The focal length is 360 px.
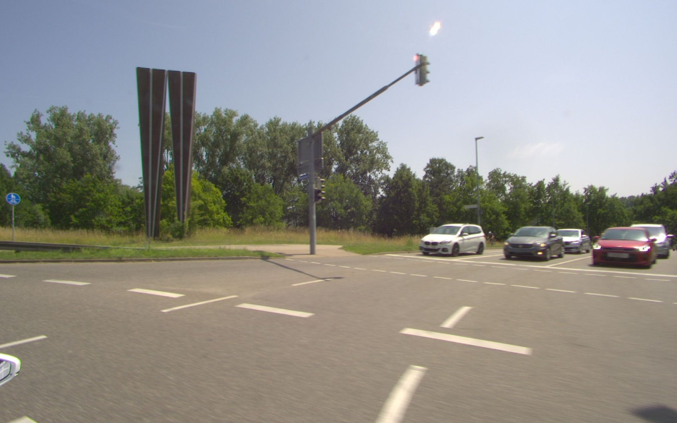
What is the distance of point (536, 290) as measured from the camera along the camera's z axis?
25.8ft

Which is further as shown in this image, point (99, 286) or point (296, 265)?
point (296, 265)

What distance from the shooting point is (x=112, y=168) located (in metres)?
71.6

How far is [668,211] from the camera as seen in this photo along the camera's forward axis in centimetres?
7441

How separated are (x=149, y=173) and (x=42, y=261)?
1427 cm

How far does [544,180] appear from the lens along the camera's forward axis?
69.4 meters

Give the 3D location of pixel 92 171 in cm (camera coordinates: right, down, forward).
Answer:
(-4553, -708, 6672)

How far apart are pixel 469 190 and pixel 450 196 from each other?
4.51m

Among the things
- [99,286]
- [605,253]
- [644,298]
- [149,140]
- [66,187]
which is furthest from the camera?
[66,187]

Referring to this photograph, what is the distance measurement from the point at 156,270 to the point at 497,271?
1036 cm

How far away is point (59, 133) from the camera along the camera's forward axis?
64.2m

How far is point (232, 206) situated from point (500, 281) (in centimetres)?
6359

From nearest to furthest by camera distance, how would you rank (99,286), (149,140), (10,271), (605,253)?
1. (99,286)
2. (10,271)
3. (605,253)
4. (149,140)

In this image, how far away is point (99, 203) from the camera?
54472 mm

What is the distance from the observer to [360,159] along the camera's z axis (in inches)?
3155

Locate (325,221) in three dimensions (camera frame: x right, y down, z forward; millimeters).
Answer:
(-2234, 1580, 62457)

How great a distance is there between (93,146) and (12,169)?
12322 millimetres

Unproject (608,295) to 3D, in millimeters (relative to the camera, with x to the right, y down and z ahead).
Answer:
(5523, 1665, 7317)

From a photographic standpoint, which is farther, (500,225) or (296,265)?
(500,225)

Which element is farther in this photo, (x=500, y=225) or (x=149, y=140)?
(x=500, y=225)

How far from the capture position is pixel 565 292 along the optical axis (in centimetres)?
756

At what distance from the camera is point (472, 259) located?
1584 centimetres

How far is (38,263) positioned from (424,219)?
56247 mm
